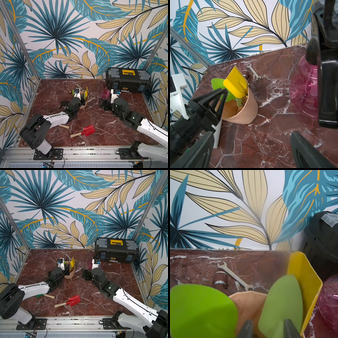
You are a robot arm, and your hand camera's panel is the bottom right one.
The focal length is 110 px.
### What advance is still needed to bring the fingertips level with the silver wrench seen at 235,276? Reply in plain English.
The along-axis distance from the fingertips to the silver wrench seen at 235,276 works out to 223 millimetres.

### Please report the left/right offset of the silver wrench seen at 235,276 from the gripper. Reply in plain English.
I need to move sideways to line up with the silver wrench seen at 235,276, and the move is 99 millimetres to the left.

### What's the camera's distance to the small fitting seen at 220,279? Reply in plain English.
Looking through the camera, the small fitting seen at 220,279 is about 291 millimetres away.

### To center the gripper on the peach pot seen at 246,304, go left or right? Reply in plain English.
Measured against the claw, the peach pot seen at 246,304 lies left.

